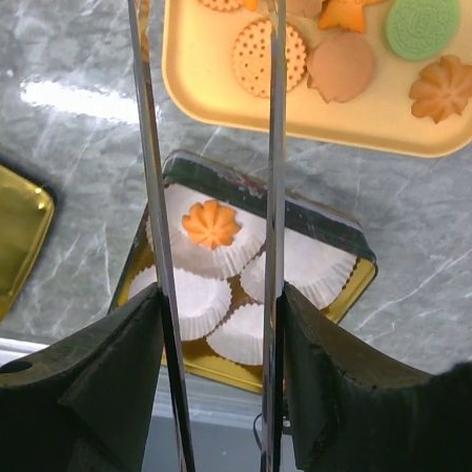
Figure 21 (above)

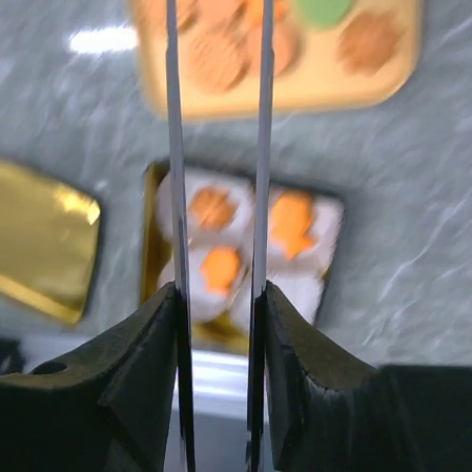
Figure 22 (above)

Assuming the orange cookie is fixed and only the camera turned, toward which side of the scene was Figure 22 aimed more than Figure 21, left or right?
right
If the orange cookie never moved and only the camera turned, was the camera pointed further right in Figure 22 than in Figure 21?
yes
